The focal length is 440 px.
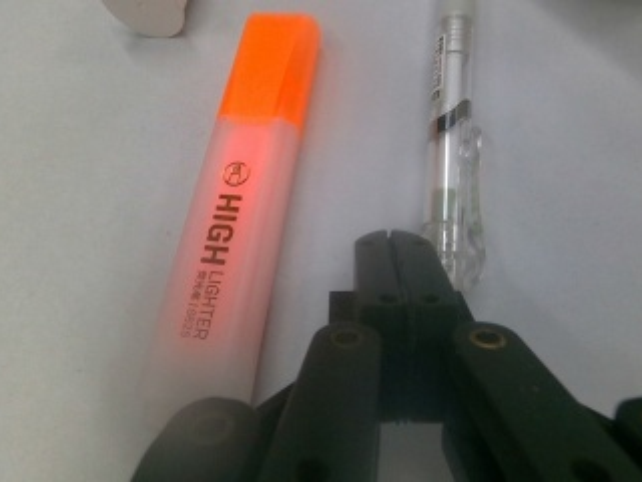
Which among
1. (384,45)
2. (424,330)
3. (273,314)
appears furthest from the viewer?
(384,45)

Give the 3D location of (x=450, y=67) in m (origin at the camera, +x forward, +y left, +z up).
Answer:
(0.130, -0.040, 0.053)

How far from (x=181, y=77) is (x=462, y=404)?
5.26 inches

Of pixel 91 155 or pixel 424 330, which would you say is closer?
pixel 424 330

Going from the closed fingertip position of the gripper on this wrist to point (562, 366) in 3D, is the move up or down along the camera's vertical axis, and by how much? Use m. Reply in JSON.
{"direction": "down", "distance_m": 0.023}

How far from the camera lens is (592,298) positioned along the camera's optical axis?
0.335 feet

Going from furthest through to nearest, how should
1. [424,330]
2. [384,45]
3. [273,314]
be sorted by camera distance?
[384,45], [273,314], [424,330]

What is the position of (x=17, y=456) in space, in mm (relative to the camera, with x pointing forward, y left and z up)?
(113, 75, -54)

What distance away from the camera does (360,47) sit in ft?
0.462

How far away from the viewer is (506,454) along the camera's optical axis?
0.050 metres

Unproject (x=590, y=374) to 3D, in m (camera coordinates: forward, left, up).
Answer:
(0.097, -0.063, -0.031)

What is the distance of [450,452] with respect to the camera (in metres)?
0.071

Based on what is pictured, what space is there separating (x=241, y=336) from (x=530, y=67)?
114 mm

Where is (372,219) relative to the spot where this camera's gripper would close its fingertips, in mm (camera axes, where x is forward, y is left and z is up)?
(8, 2, 12)

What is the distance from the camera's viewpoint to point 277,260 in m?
0.120

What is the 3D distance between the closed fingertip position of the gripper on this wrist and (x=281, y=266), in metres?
0.028

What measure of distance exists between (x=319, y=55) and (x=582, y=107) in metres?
0.082

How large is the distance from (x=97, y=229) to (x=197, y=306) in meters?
0.051

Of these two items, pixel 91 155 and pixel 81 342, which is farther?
pixel 91 155

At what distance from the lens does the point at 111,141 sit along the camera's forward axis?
0.471 ft

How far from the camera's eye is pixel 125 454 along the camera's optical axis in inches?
4.29

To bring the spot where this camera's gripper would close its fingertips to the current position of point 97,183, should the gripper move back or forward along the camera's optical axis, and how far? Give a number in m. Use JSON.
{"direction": "forward", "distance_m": 0.027}

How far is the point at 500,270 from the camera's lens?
10.8 cm

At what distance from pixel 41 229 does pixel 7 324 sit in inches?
1.11

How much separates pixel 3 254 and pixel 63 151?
0.036m

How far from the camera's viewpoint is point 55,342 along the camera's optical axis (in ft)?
0.402

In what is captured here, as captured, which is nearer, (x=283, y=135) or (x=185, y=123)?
(x=283, y=135)
